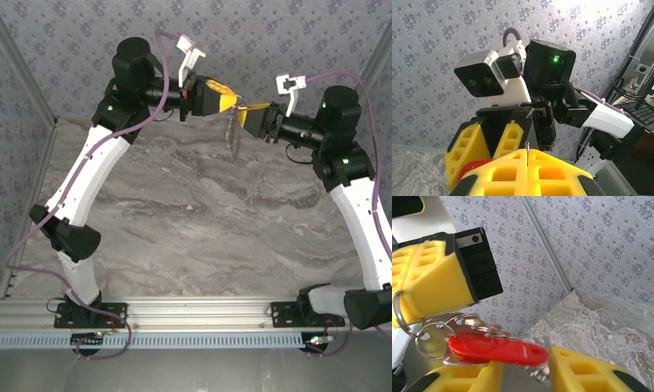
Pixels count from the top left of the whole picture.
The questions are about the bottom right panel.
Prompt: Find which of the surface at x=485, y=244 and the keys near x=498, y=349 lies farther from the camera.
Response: the surface at x=485, y=244

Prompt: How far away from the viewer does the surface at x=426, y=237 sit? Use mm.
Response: 126 mm

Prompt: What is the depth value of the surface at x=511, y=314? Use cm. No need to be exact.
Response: 88 cm

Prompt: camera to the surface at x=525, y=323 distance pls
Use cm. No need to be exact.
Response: 93 cm

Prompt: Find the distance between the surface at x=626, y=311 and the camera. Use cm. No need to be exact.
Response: 64 cm

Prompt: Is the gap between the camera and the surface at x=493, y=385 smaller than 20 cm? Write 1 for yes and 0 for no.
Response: 1

